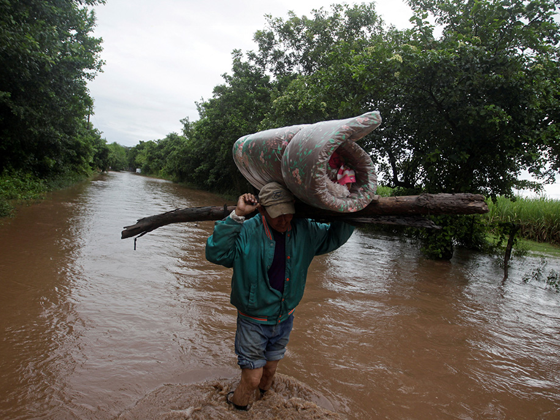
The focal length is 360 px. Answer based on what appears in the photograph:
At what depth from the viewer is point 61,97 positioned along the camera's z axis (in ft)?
39.1

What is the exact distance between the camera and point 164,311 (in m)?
4.08

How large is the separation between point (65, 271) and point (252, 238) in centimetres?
409

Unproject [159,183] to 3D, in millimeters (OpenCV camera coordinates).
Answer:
(-13049, -2934, 38849)

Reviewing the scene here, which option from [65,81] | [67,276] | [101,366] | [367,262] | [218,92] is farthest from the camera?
[218,92]

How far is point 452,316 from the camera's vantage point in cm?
476

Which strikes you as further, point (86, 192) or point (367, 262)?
point (86, 192)

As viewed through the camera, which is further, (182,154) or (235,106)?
(182,154)

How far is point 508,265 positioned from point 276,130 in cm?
793

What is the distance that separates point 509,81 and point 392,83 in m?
2.06

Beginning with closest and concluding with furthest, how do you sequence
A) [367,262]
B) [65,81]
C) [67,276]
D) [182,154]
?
[67,276], [367,262], [65,81], [182,154]

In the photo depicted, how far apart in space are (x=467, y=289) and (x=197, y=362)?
4.94 meters

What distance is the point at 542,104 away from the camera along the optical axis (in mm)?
6409

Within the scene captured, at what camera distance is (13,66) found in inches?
369

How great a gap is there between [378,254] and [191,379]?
257 inches

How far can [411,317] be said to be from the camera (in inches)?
180

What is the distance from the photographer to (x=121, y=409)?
243 centimetres

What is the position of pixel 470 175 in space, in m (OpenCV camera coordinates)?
(4.08, -0.75, 7.63)

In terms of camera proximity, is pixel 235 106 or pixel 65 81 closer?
pixel 65 81

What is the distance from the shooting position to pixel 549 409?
285 centimetres

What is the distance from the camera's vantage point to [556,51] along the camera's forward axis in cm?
666

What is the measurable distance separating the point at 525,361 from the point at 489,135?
4627 mm

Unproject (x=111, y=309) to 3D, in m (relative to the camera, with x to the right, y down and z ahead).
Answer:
(-1.86, 1.10, 3.95)
